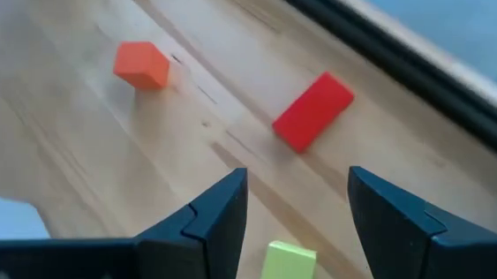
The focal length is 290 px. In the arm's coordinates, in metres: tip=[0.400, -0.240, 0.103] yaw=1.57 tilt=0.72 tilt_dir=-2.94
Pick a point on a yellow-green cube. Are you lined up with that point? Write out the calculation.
Yellow-green cube: at (291, 264)
Where the gripper would land if lowered vertically: (313, 205)
Gap right in the image ≈ -0.013 m
Gap up in the image ≈ -0.037 m
Image right, in the arm's axes = (cos(yaw), sin(yaw)) = (cos(1.57), sin(1.57)) = (0.001, 1.000)
Image up, in the arm's axes = (-sin(yaw), cos(yaw)) = (-1.000, 0.001)
Move = gap right · image right + gap up · image up = -0.013 · (0.001, 1.000) + (-0.037) · (-1.000, 0.001) = (0.037, -0.013) m
Target = tip + move = (0.400, -0.240) + (0.037, -0.013) = (0.437, -0.253) m
Length of the move = √(0.037² + (-0.013)²) = 0.039 m
Lined up (within 0.02 m)? 0.039 ≥ 0.02, so no
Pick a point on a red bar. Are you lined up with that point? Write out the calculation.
Red bar: at (314, 112)
Where the gripper would land if lowered vertically: (313, 205)
Gap right in the image ≈ 0.004 m
Gap up in the image ≈ 0.067 m
Image right, in the arm's axes = (cos(yaw), sin(yaw)) = (cos(1.57), sin(1.57)) = (0.001, 1.000)
Image up, in the arm's axes = (-sin(yaw), cos(yaw)) = (-1.000, 0.001)
Move = gap right · image right + gap up · image up = 0.004 · (0.001, 1.000) + 0.067 · (-1.000, 0.001) = (-0.067, 0.004) m
Target = tip + move = (0.400, -0.240) + (-0.067, 0.004) = (0.333, -0.236) m
Length of the move = √((-0.067)² + 0.004²) = 0.067 m
Lined up (within 0.02 m)? 0.067 ≥ 0.02, so no
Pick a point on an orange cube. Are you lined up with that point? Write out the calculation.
Orange cube: at (142, 64)
Where the gripper would land if lowered vertically: (313, 205)
Gap right in the image ≈ -0.131 m
Gap up in the image ≈ 0.109 m
Image right, in the arm's axes = (cos(yaw), sin(yaw)) = (cos(1.57), sin(1.57)) = (0.001, 1.000)
Image up, in the arm's axes = (-sin(yaw), cos(yaw)) = (-1.000, 0.001)
Move = gap right · image right + gap up · image up = -0.131 · (0.001, 1.000) + 0.109 · (-1.000, 0.001) = (-0.109, -0.131) m
Target = tip + move = (0.400, -0.240) + (-0.109, -0.131) = (0.291, -0.371) m
Length of the move = √((-0.109)² + (-0.131)²) = 0.170 m
Lined up (within 0.02 m)? 0.170 ≥ 0.02, so no
